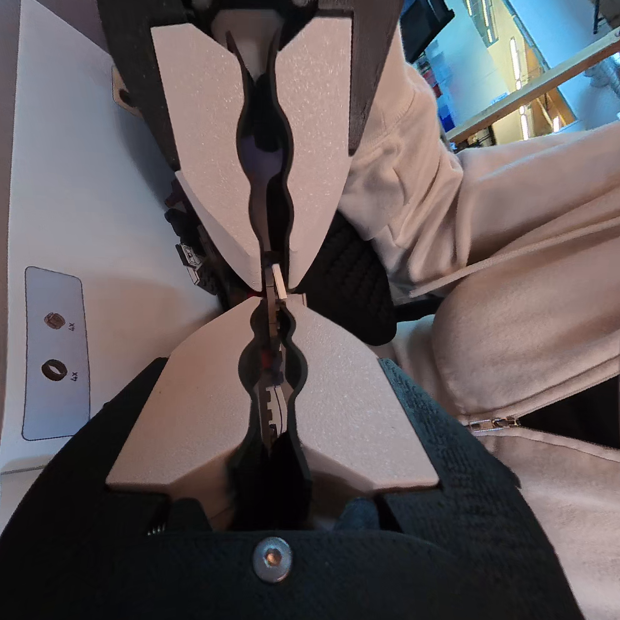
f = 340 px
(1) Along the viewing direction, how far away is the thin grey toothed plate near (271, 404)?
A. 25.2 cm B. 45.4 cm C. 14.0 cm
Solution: C.
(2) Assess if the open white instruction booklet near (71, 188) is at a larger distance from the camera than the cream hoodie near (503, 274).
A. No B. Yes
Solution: A.
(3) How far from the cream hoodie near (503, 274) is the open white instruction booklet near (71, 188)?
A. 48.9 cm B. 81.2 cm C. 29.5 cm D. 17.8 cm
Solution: C.
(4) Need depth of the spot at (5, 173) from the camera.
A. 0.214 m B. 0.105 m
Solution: B.
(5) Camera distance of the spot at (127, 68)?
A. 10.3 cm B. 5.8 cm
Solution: A.
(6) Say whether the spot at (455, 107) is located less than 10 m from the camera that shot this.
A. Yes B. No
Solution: A.
